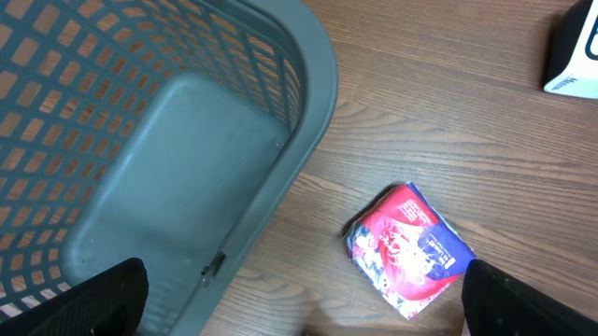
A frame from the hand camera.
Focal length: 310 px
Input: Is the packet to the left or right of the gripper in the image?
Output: right
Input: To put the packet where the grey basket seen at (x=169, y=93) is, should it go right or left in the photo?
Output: left
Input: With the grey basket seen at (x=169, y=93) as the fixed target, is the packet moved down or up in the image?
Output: up
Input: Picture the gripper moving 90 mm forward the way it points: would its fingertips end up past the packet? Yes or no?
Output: no
